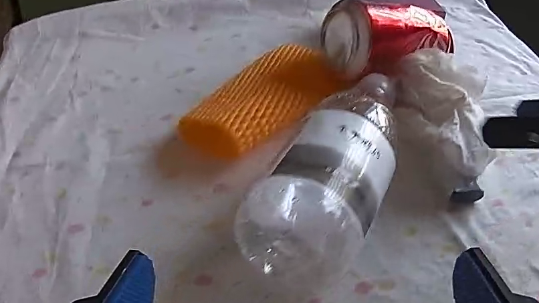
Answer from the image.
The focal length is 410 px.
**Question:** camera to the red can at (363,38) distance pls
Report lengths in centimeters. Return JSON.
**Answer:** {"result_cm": 29.6}

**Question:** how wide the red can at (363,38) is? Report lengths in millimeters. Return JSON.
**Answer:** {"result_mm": 53}

